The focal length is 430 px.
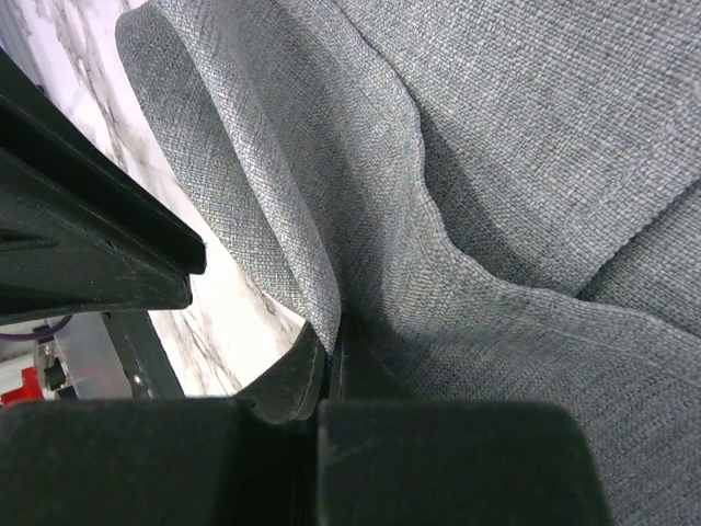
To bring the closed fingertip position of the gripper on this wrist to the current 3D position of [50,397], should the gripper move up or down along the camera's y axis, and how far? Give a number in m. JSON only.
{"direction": "down", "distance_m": 0.231}

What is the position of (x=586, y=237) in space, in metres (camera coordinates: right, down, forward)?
(0.049, -0.006, 0.091)

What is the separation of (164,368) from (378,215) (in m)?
0.284

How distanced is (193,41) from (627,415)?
0.447ft

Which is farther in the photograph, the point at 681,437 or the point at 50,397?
the point at 50,397

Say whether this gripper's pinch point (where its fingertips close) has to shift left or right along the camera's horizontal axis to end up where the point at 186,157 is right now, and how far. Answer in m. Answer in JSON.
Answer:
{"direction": "left", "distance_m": 0.043}

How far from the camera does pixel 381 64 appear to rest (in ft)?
0.379

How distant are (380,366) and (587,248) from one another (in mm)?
51

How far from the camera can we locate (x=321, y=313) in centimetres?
12.0

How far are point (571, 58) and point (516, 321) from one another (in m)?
0.056

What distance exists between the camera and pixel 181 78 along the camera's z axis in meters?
0.124

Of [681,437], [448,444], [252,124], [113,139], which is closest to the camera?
[448,444]

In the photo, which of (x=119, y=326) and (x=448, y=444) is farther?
(x=119, y=326)

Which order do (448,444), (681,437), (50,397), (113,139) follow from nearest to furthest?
1. (448,444)
2. (681,437)
3. (113,139)
4. (50,397)

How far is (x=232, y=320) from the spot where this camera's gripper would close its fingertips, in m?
0.099

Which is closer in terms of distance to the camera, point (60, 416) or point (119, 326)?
point (60, 416)

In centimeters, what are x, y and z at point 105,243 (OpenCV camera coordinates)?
(-6.2, -0.5, 10.7)

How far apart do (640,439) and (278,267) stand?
0.329 ft

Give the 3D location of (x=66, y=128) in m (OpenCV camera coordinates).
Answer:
(-0.077, -0.037, 0.114)

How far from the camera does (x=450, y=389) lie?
0.394ft

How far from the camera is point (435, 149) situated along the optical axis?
0.112 m

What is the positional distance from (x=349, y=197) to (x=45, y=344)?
35.41 inches

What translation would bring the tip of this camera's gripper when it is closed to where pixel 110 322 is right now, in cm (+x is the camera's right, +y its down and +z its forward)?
(-23.4, 3.7, 27.1)

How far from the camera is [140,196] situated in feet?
0.398

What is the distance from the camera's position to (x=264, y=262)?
0.429 feet

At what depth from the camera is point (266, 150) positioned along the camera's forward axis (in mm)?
116

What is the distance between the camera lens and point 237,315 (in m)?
0.224
